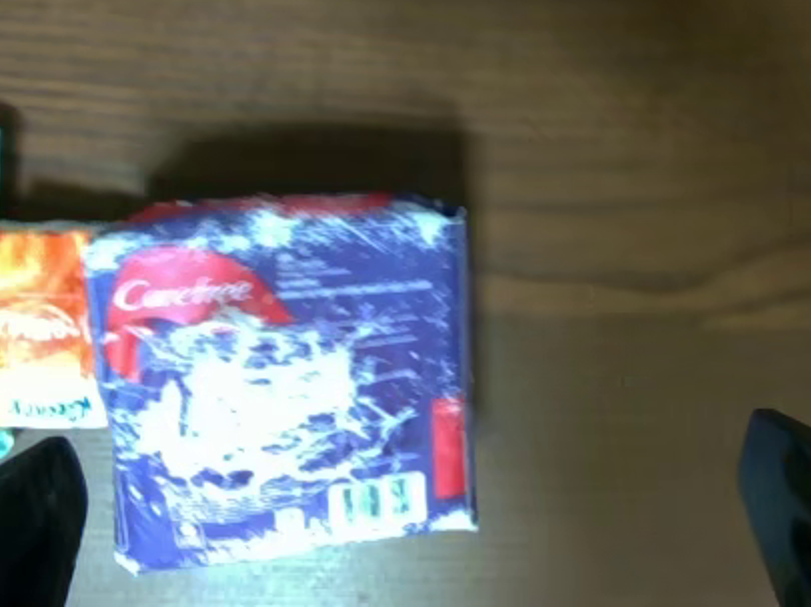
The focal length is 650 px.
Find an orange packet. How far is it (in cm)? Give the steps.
Pixel: (33, 343)
Opposite edges: (40, 227), (40, 427)
Size in pixels = 427 - 227 = 200 px
True size ≈ 7.1 cm
Depth = focal length · true size / size in pixels = 650 · 7.1 / 200 = 23.1 cm
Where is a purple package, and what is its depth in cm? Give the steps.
Pixel: (277, 315)
Opposite edges: (103, 393), (465, 354)
Size in pixels = √((465 - 103)² + (393 - 354)²) = 364 px
True size ≈ 11.6 cm
Depth = focal length · true size / size in pixels = 650 · 11.6 / 364 = 20.7 cm
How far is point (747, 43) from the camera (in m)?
0.267
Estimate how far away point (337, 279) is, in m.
0.205
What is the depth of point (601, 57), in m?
0.263
